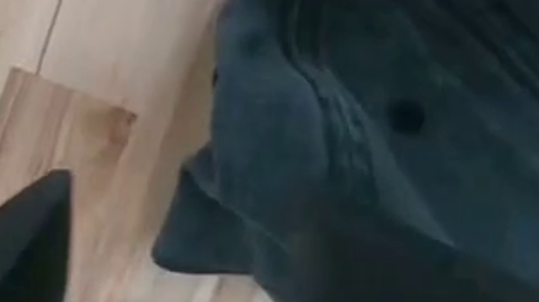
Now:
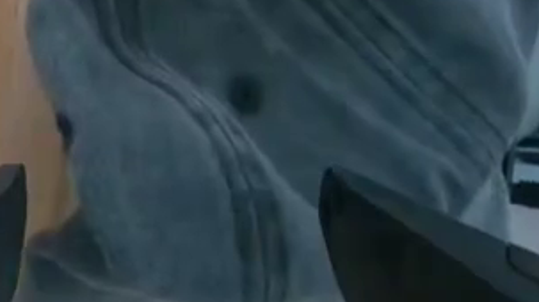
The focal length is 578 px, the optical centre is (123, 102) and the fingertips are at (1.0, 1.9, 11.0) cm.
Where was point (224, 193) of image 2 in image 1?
[321, 158]
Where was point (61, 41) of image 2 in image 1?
[238, 27]
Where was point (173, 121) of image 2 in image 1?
[300, 99]
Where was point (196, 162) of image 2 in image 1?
[309, 131]
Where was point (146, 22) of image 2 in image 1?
[323, 35]
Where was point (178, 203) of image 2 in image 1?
[281, 149]
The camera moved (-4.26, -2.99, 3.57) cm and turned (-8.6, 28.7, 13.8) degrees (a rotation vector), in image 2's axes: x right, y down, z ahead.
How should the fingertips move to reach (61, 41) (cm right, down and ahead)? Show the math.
In image 1: (238, 27)
Lens distortion: small
Without the rotation = (238, 27) rotated by (8.6, -28.7, -13.8) degrees = (-92, -60)
Shift in x = -92 - 61 = -153 px
Pixels from centre = -92 - 123 = -215 px
Depth = (focal length × move right - pixels from centre × move ahead) / shift = (578 × (-4.26) - (-215) × 3.57) / (-153) = (-2462.28 - (-767.55)) / (-153) = -1694.73 / (-153) = 11.1 cm
Right of the camera = (x - centre x) × depth / focal length = (61 - 123) × 11.1 / 578 = -1.2 cm
Down from the camera = (y - centre y) × depth / focal length = (41 - 102) × 11.1 / 578 = -1.2 cm
Offset = (right, down, depth) - fingertips = (-1.2, -1.2, 11.1) - (1.0, 1.9, 11.0) = (-2.2, -3.1, 0.1) cm
Between the fingers? no
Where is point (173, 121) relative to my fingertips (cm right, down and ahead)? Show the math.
In image 1: (300, 99)
Lens distortion: small
Without the rotation = (300, 99) rotated by (8.6, -28.7, -13.8) degrees = (-10, 5)
Shift in x = -10 - 173 = -183 px
Pixels from centre = -10 - 123 = -133 px
Depth = (focal length × move right - pixels from centre × move ahead) / shift = (578 × (-4.26) - (-133) × 3.57) / (-183) = (-2462.28 - (-474.81)) / (-183) = -1987.47 / (-183) = 10.9 cm
Right of the camera = (x - centre x) × depth / focal length = (173 - 123) × 10.9 / 578 = 0.9 cm
Down from the camera = (y - centre y) × depth / focal length = (121 - 102) × 10.9 / 578 = 0.4 cm
Offset = (right, down, depth) - fingertips = (0.9, 0.4, 10.9) - (1.0, 1.9, 11.0) = (-0.1, -1.5, -0.1) cm
Between the fingers? maybe
